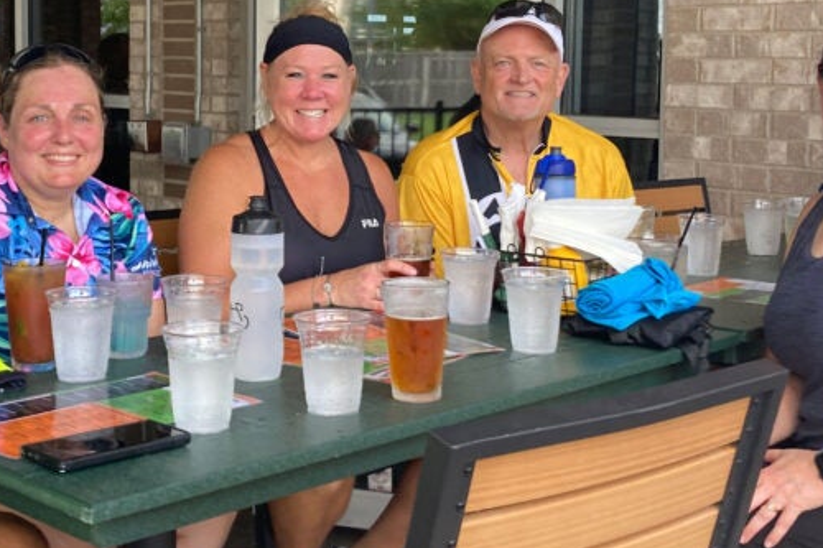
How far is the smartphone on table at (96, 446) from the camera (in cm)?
150.3
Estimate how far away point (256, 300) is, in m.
1.908
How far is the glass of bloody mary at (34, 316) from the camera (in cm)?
193.7
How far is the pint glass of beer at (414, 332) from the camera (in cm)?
174.6
